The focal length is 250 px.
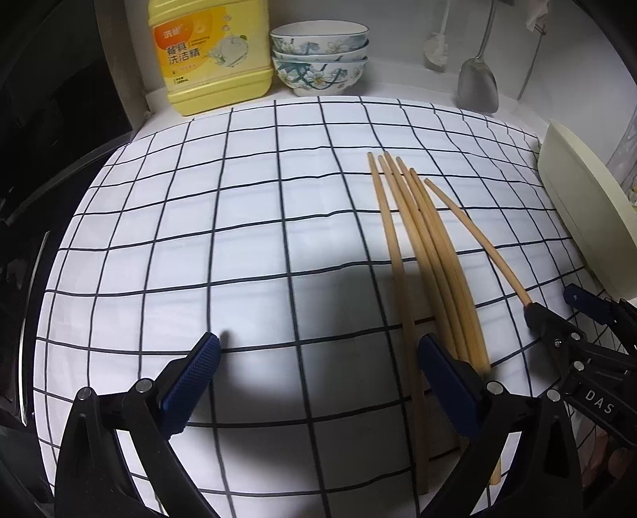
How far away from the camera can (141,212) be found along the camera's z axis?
15.5 cm

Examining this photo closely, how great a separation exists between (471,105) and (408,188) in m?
0.28

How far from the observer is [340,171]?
0.18 m

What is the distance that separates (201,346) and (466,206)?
0.20 metres

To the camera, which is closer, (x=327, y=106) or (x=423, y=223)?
(x=423, y=223)

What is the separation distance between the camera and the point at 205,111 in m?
0.24

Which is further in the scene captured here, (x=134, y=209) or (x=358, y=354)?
(x=134, y=209)

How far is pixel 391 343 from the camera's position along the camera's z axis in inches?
4.57

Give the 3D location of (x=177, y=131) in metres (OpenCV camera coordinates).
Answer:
(-0.149, -0.143, 0.199)

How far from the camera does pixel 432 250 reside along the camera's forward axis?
141 mm

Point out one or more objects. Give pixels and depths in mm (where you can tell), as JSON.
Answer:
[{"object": "single chopstick", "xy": [479, 238], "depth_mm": 152}, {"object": "basin", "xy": [589, 223]}, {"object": "checked cloth", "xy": [239, 239], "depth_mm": 145}, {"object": "brush", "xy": [436, 48]}, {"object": "yellow detergent bottle", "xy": [211, 60]}, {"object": "metal spatula", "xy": [478, 84]}]

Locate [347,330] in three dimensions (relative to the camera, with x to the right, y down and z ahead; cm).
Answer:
(1.5, 3.2, 11.9)

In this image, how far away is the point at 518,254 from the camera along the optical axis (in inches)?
5.82

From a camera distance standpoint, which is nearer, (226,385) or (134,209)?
(226,385)

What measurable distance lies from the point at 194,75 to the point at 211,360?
29.4cm

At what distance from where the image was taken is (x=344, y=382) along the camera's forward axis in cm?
10.6

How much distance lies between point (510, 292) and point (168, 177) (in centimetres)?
28.6

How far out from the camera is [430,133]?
8.54 inches
